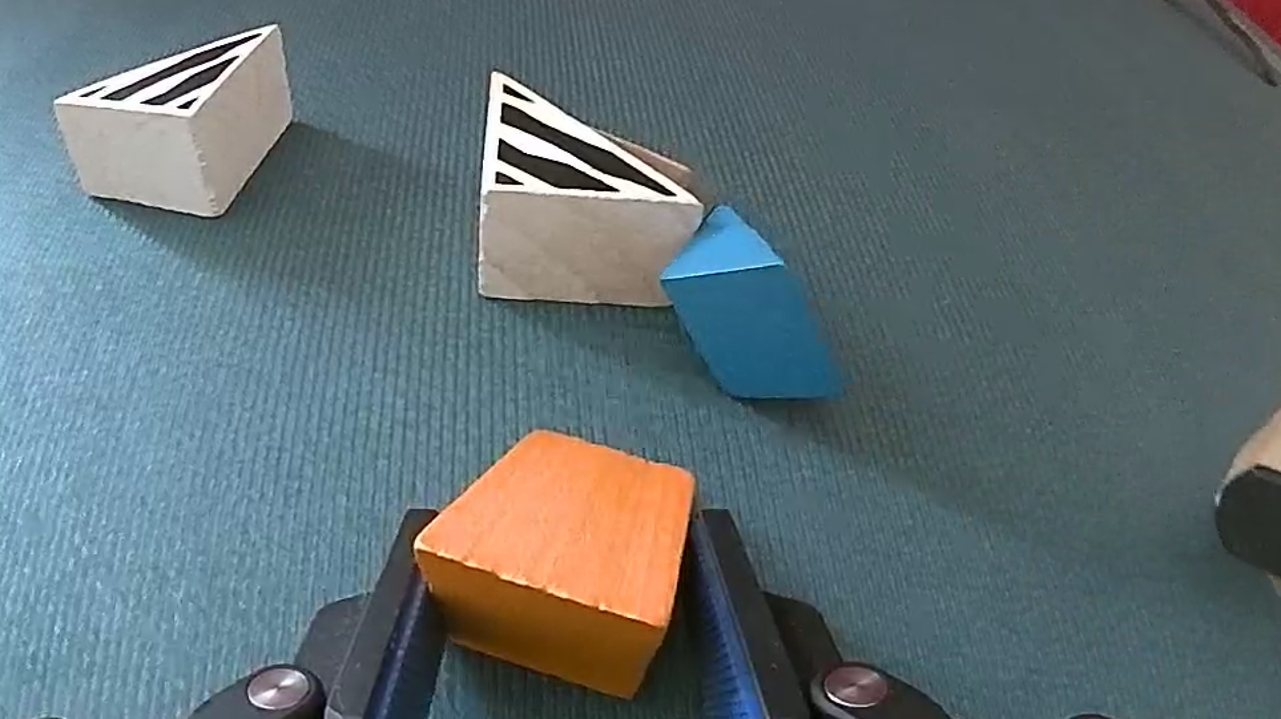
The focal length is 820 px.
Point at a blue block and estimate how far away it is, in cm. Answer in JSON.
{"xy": [744, 311], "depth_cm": 14.6}
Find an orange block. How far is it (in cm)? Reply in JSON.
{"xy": [552, 569], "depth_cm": 9.0}
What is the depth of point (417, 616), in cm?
9.4
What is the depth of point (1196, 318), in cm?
19.3
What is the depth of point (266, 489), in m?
0.138
